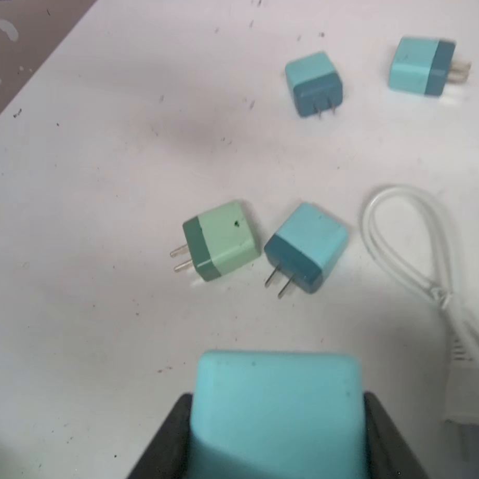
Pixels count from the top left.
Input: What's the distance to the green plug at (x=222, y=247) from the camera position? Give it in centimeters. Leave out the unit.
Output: 24.1
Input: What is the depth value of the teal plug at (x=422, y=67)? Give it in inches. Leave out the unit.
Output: 11.3
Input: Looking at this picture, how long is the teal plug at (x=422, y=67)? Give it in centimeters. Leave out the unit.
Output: 7.1
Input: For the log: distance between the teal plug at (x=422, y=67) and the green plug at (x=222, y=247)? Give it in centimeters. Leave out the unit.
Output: 21.1
